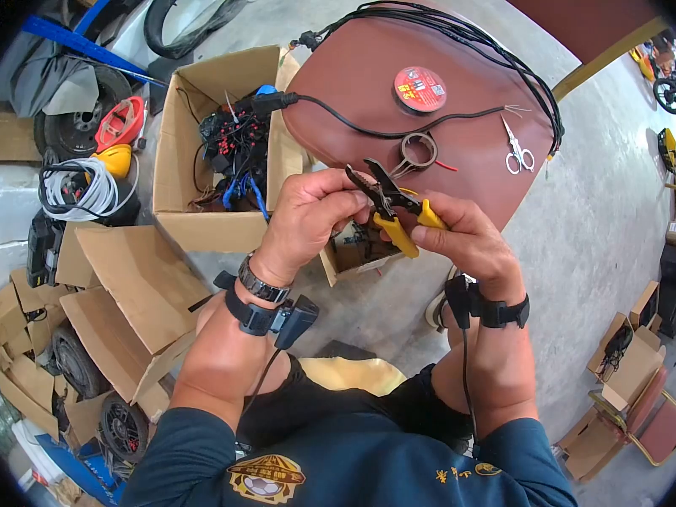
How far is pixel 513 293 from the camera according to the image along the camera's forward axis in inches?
9.31

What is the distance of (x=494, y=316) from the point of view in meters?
0.255

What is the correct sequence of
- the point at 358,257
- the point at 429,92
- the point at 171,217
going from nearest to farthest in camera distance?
the point at 429,92, the point at 171,217, the point at 358,257

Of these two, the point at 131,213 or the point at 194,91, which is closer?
the point at 194,91

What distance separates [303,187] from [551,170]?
1.003m

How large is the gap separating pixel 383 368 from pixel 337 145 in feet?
1.652

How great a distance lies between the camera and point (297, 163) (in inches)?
22.11

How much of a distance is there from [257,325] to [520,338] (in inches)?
11.93

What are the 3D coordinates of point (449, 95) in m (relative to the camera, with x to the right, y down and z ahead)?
(0.155, -0.224, 0.290)

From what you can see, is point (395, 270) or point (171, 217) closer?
point (171, 217)

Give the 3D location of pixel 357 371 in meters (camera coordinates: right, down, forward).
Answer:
(0.045, 0.273, 0.555)

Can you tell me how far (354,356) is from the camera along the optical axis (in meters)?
0.775

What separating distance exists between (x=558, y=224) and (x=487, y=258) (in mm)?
868

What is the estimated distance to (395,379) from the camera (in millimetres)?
576

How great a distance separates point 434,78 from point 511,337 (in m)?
0.347

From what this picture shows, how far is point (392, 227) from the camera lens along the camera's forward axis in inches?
10.68

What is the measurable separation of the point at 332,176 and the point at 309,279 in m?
0.605

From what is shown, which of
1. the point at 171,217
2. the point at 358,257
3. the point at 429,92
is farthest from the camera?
the point at 358,257

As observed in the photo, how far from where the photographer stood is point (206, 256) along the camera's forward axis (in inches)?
31.75

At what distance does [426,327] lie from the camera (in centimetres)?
81.5

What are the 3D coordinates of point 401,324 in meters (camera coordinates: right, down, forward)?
(0.211, 0.236, 0.821)

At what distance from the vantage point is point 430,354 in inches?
32.28

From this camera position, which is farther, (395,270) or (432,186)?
(395,270)
